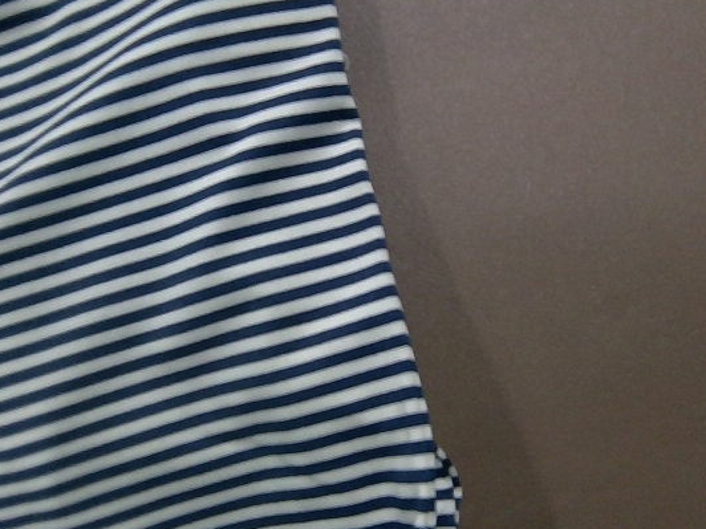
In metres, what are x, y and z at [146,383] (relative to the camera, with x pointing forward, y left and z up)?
(0.168, 0.056, -0.033)

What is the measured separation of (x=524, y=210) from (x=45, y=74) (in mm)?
144

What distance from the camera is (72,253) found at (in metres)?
0.174

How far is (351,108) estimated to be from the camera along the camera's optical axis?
0.165 metres

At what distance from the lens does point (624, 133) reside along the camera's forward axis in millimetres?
165

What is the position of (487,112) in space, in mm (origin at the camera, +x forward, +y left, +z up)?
(168, -37, 42)

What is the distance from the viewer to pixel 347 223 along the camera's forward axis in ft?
0.540

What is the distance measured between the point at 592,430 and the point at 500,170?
0.074 meters

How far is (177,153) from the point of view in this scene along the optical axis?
0.173 meters

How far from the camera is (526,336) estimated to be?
16.4 centimetres

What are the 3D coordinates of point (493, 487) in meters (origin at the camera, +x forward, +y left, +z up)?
(0.163, -0.037, -0.059)

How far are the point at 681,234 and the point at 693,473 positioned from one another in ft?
0.207

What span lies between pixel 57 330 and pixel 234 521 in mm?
72

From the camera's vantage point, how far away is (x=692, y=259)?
0.532 ft

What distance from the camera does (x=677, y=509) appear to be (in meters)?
0.159

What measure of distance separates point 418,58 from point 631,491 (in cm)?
12.9

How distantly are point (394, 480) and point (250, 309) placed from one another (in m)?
0.059

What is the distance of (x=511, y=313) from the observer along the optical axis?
16.5 cm
